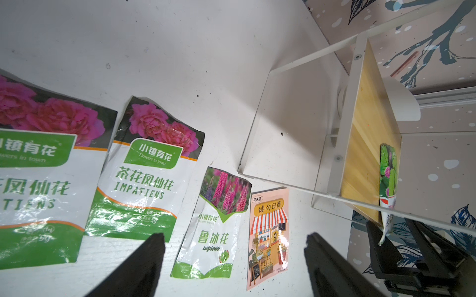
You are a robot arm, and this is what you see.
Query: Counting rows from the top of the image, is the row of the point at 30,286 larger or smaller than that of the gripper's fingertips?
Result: Larger.
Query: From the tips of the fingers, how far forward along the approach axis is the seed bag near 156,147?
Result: Around 12.0 centimeters.
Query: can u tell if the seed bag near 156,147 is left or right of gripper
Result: Left.
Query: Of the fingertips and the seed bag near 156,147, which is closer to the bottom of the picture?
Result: The fingertips.
